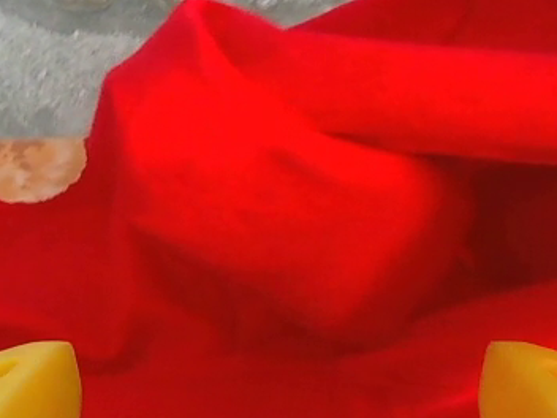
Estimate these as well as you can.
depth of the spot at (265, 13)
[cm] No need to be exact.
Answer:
Roughly 37 centimeters.
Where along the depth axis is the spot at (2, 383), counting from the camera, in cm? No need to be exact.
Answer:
Roughly 8 centimeters.
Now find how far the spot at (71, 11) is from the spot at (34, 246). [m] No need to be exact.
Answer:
Roughly 0.14 meters.
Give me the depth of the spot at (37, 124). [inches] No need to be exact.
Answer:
Roughly 11 inches.
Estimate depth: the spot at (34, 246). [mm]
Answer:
Roughly 229 millimeters.
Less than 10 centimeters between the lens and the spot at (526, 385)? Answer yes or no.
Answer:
Yes.
